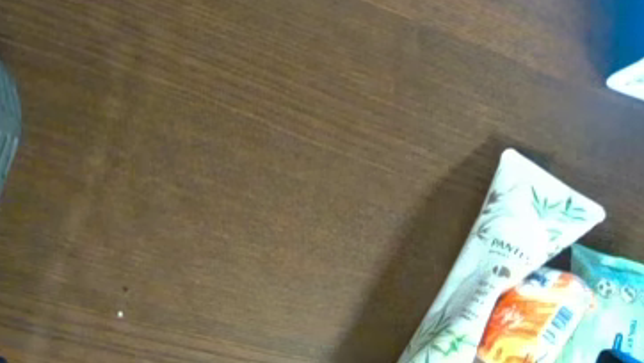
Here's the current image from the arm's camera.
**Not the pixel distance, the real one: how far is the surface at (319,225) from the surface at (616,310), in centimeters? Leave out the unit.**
20.1

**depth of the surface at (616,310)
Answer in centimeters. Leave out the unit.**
37.8

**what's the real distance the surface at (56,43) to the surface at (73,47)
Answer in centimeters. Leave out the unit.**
1.1

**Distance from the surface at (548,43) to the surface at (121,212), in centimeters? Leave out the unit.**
32.4

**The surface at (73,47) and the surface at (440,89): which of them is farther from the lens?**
surface at (440,89)

